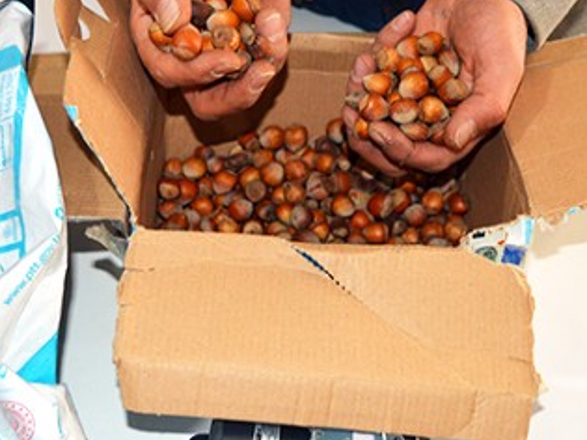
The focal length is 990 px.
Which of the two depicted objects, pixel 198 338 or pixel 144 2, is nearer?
pixel 198 338

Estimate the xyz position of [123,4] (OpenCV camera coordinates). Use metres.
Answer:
(-0.16, -0.20, 0.92)

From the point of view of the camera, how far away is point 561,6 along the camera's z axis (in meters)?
0.91

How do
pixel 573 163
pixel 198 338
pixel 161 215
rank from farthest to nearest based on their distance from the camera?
pixel 161 215
pixel 573 163
pixel 198 338

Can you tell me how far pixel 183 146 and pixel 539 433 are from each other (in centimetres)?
49

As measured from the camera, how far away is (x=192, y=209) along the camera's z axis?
1018 mm

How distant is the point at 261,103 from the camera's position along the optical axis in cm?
108

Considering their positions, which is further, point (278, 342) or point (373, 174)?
point (373, 174)

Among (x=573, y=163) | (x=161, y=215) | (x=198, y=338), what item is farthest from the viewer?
(x=161, y=215)

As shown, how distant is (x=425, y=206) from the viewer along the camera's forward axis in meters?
1.01

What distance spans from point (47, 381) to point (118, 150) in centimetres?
19

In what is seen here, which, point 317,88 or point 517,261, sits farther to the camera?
point 317,88

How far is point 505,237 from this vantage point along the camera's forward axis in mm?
759

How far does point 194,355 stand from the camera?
2.11ft

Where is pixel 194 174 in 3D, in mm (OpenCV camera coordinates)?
(-103, -48, 1038)

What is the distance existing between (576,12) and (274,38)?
373 mm

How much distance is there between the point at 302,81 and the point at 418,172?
0.16 metres

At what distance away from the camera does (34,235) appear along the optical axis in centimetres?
74

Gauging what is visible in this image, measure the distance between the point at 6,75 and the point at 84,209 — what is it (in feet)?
0.40

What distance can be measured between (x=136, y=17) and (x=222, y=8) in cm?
8

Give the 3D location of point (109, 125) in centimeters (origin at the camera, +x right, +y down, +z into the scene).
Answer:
(-15, -7, 79)

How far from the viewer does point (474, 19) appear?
2.99 ft

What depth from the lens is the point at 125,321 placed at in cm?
66
